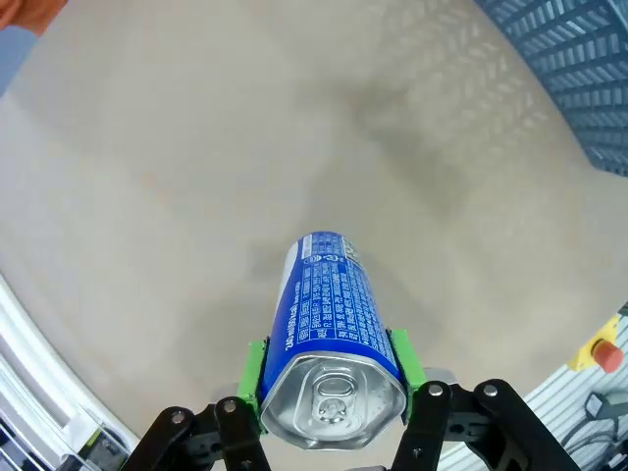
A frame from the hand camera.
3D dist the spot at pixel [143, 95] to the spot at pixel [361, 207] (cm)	19
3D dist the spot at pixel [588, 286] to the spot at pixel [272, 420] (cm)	31
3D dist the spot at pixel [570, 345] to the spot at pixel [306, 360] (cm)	32
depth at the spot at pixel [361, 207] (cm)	26
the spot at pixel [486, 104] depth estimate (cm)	23
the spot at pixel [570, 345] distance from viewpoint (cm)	28
